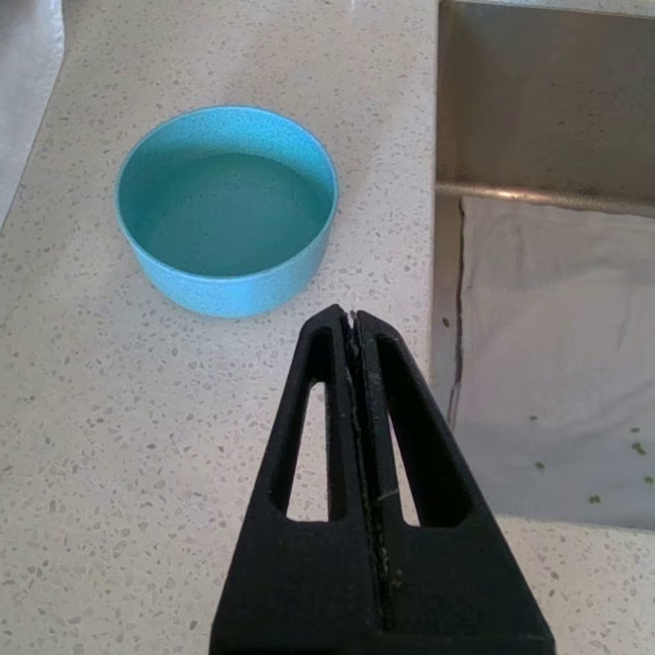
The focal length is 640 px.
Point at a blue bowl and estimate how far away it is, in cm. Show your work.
Pixel: (228, 186)
Edges: (196, 311), (249, 107)
Span in pixels = √((249 - 196)² + (311 - 107)²) = 211 px
Physical span ≈ 11.9 cm
Distance from the camera = focal length · physical span / span in pixels = 640 · 11.9 / 211 = 36.1 cm
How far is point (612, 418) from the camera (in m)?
0.389
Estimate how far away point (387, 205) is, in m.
0.400
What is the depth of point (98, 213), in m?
0.389
